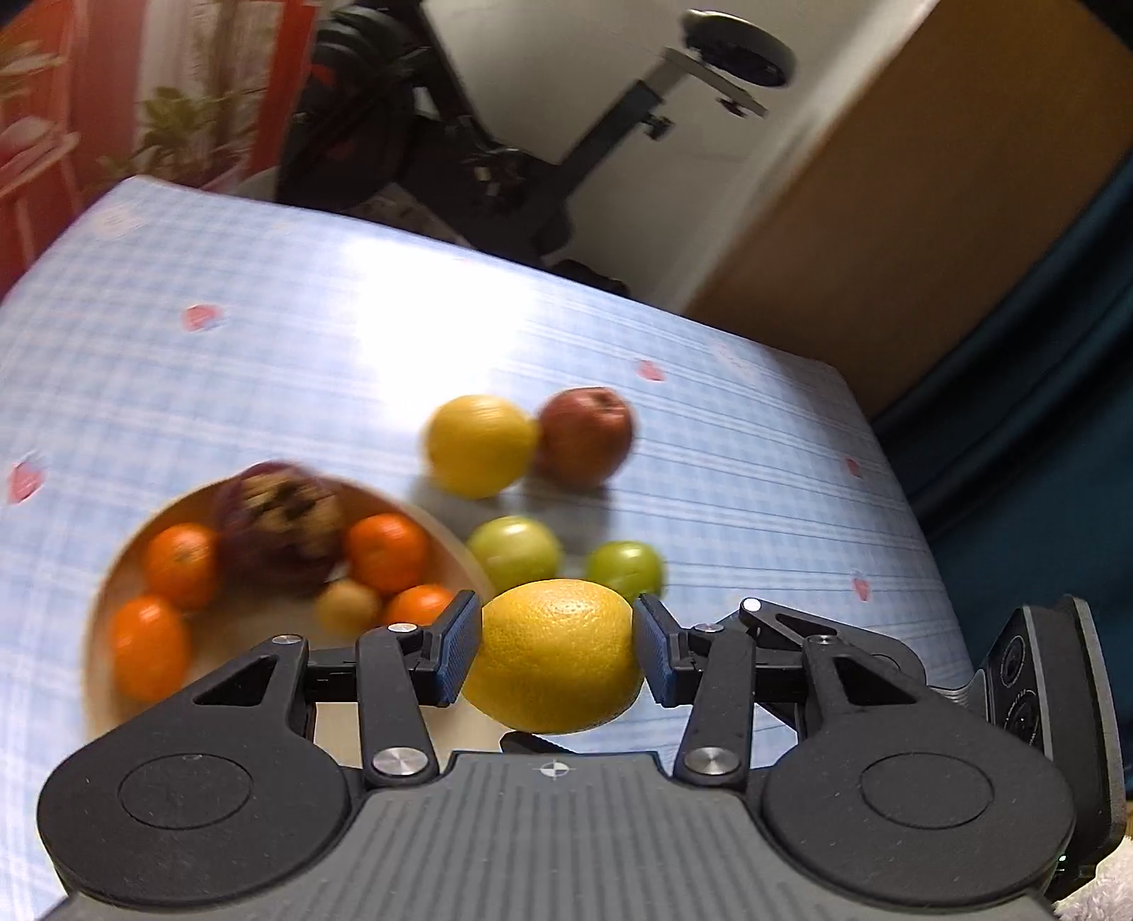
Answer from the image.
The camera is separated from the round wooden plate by 0.202 meters.
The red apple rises 0.055 meters from the table.
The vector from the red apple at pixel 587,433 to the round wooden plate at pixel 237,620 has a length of 0.207 meters.
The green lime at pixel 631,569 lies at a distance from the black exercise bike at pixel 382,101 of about 1.048 meters.
